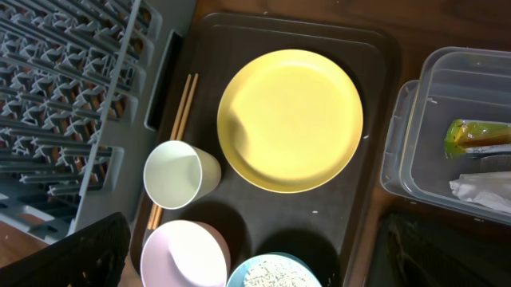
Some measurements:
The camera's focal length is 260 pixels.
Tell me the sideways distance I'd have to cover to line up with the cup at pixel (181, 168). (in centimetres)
Left 9.8 cm.
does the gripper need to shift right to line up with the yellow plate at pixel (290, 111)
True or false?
True.
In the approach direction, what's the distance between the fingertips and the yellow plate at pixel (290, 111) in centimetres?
26.2 cm.
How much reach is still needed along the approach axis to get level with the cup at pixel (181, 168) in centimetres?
23.0 cm.
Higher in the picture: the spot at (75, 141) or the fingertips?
The spot at (75, 141).
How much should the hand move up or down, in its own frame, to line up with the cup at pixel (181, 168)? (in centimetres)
Down 10.6 cm.
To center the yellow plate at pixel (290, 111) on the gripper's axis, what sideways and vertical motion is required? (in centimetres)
Right 4.8 cm, then down 3.5 cm.
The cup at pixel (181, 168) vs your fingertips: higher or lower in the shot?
Higher.
